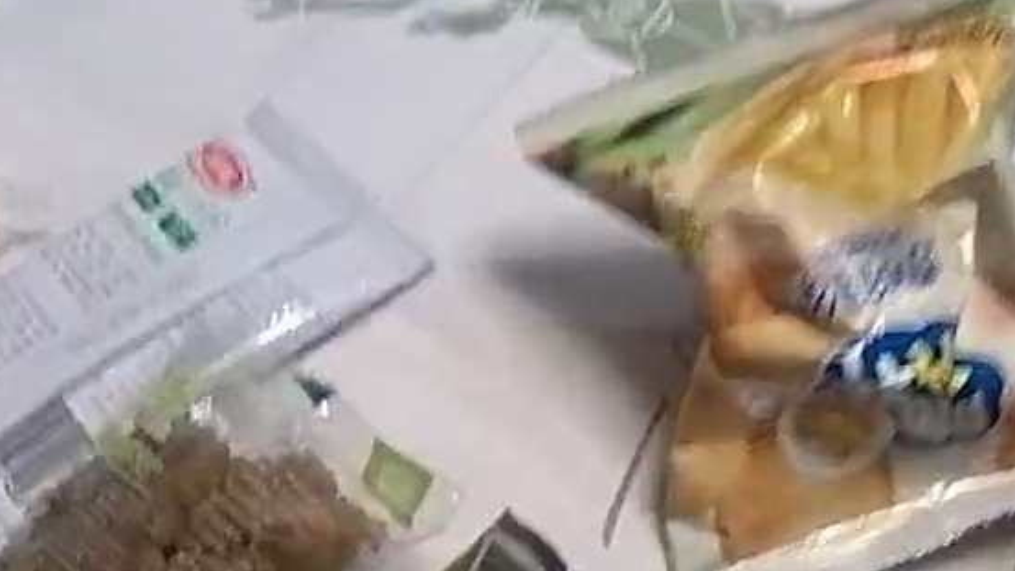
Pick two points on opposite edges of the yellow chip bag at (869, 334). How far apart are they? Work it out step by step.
True size: about 10.3 cm
Edge pixels: (768, 33), (941, 546)
Size in the image = sqrt((941 - 768)^2 + (546 - 33)^2) = 541 px
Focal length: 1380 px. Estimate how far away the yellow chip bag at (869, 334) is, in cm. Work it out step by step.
Distance from the camera = focal length * true size / size in the image = 1380 * 10.3 / 541 = 26.3 cm
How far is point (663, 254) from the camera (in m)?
0.304
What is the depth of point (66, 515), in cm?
23.2
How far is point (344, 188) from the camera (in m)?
0.295
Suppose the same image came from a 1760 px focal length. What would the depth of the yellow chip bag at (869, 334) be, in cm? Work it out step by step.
Distance from the camera = focal length * true size / size in the image = 1760 * 10.3 / 541 = 33.5 cm
